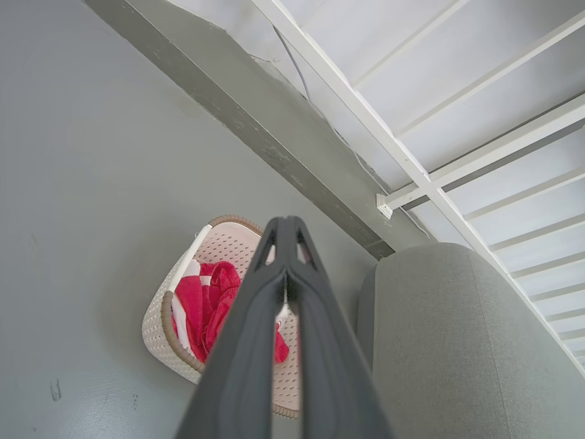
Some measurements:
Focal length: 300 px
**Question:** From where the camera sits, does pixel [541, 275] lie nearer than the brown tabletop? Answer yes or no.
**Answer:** I'd need a view that shows the brown tabletop, and this one doesn't.

